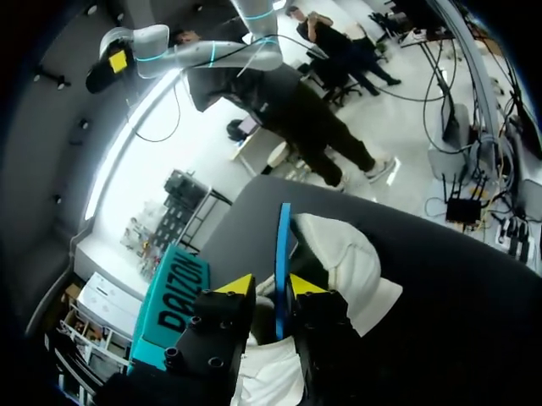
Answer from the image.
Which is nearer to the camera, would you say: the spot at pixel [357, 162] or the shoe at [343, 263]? the shoe at [343, 263]
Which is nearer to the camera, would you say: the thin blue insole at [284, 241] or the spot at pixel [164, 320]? the thin blue insole at [284, 241]
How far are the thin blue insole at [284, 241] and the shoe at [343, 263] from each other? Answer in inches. 1.7 inches
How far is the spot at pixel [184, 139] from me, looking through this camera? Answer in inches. 99.5 inches
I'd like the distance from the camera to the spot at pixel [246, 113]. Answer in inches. 109.6 inches
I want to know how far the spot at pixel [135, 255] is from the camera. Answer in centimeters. 266.4 centimeters
